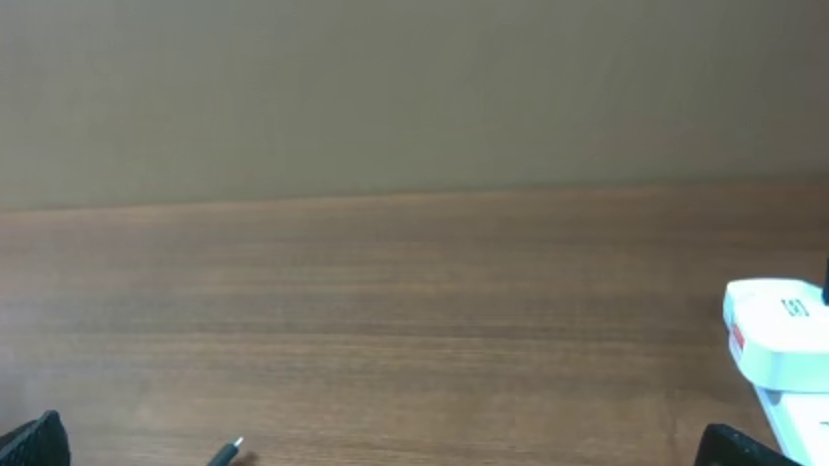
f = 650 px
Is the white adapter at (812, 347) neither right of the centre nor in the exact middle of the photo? no
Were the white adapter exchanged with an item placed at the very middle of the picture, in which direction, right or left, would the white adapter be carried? left
